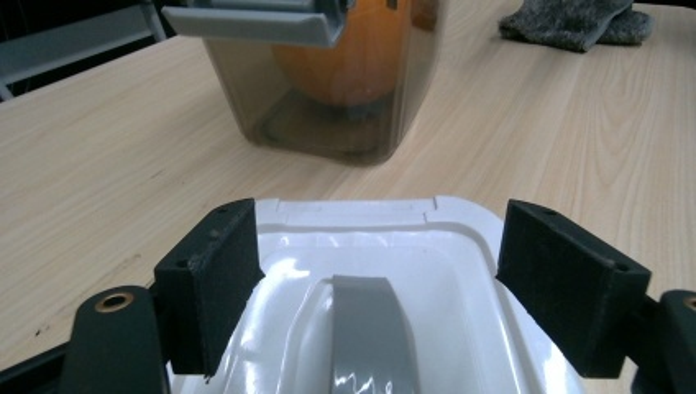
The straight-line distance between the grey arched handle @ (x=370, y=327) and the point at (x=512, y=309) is 7.5 centimetres.
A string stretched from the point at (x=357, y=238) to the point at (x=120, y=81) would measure 35.5 centimetres.
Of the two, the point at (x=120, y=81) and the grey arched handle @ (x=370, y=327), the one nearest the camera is the grey arched handle @ (x=370, y=327).
